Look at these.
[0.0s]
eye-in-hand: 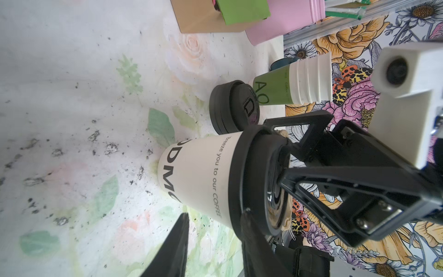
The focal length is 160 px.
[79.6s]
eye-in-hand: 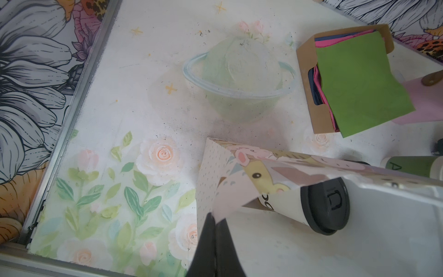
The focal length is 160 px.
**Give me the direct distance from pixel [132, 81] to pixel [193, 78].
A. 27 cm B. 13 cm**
B. 13 cm

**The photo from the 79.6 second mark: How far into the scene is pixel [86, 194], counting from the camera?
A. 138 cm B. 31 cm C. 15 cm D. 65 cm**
B. 31 cm

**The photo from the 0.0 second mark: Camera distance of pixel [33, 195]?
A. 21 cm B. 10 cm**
B. 10 cm

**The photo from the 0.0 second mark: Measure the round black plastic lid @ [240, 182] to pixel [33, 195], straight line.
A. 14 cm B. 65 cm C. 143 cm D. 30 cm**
A. 14 cm

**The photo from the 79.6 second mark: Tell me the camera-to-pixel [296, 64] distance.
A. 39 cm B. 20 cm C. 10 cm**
A. 39 cm

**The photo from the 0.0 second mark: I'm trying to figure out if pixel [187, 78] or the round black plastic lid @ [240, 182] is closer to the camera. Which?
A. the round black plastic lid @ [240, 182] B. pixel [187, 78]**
A. the round black plastic lid @ [240, 182]

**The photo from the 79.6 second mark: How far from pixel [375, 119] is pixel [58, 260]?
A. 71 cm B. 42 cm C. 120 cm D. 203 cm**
A. 71 cm

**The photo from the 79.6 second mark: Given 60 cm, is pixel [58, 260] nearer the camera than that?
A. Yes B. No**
A. Yes

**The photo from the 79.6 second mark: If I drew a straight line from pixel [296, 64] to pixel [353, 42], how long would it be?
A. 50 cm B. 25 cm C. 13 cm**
C. 13 cm

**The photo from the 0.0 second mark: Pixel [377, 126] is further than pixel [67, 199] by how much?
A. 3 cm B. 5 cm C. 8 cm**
A. 3 cm

